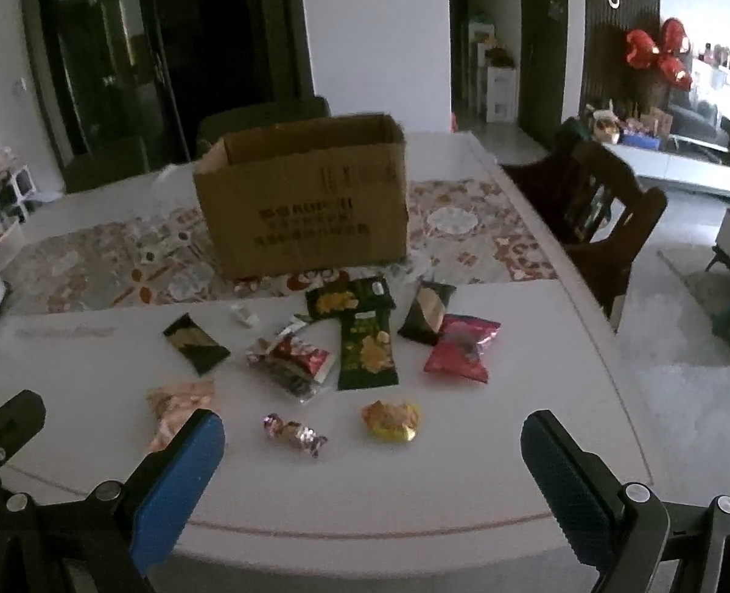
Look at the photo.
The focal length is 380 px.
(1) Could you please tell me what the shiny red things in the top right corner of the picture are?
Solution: They look like shiny red balloons.
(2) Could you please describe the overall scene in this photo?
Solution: A pale table with a patterned runner holds an open cardboard box and a scattering of small wrapped snacks or sweets. Two dark gripper jaws with blue inner surfaces reach in from the bottom of the view. Behind the table is a dim indoor room with chairs and, at the far right, some shiny red balloons.
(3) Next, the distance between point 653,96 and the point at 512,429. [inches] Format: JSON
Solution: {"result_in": 109.4}
